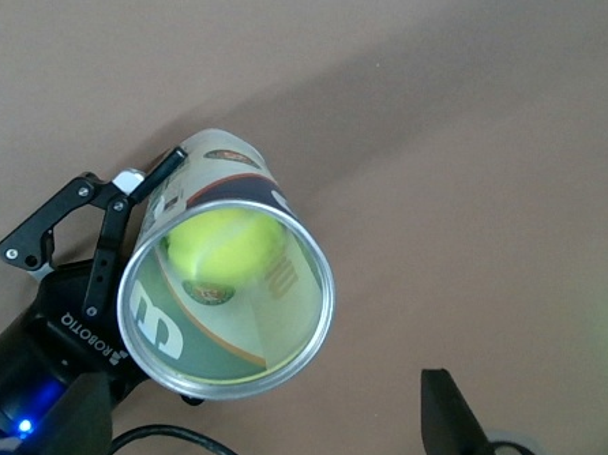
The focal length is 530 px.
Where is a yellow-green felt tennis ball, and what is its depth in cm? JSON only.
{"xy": [224, 245], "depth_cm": 24.9}
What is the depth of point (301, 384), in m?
0.449
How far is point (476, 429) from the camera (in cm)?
11.6
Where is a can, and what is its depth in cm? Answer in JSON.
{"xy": [221, 328], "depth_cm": 23.8}
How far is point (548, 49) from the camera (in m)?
0.406
